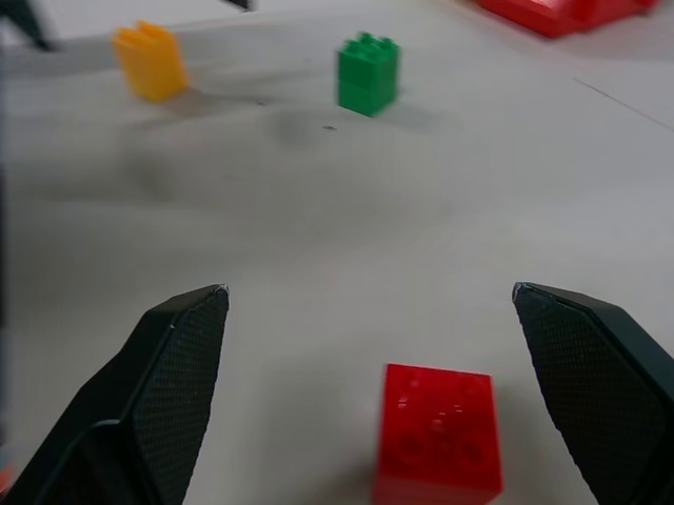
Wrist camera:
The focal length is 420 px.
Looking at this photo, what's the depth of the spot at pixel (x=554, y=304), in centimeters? That's 8.5 cm.
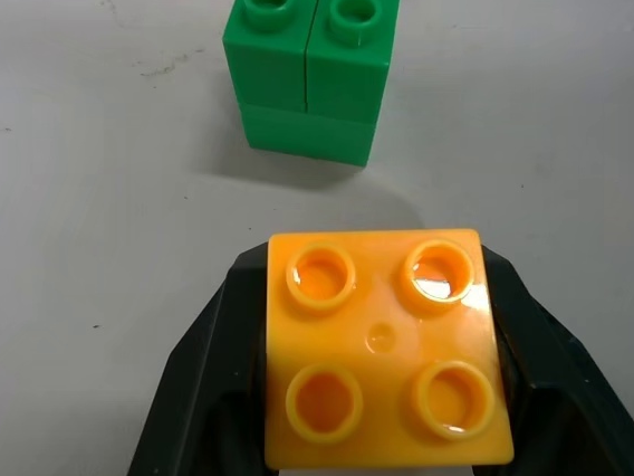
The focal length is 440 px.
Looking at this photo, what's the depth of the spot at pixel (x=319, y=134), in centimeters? That's 10.1 cm.
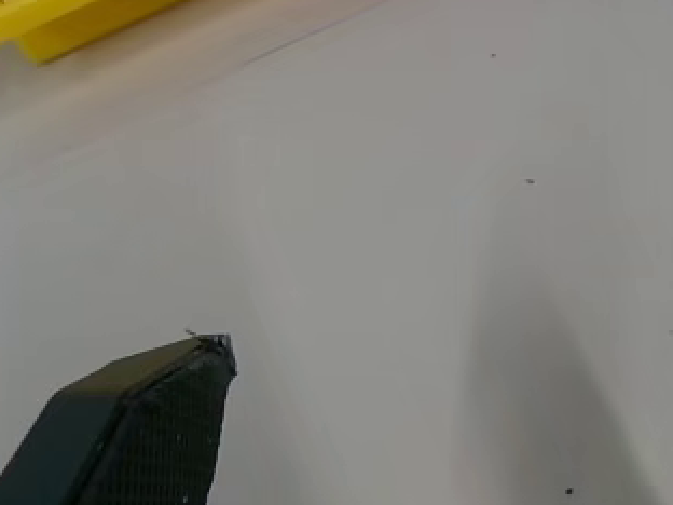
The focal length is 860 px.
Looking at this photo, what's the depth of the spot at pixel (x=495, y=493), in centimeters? That's 13.7 cm.
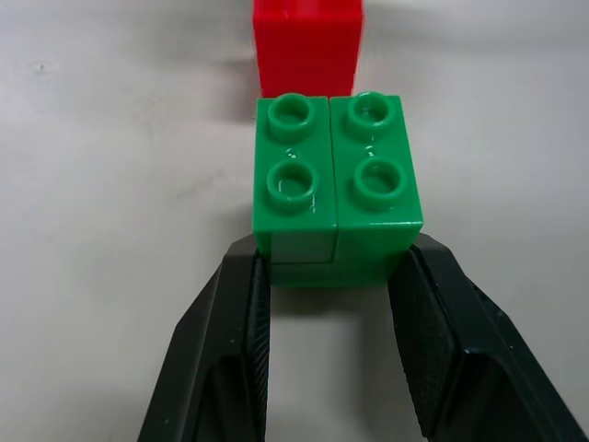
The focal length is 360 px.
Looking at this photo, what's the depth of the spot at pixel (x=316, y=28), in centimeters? That's 9.5 cm.
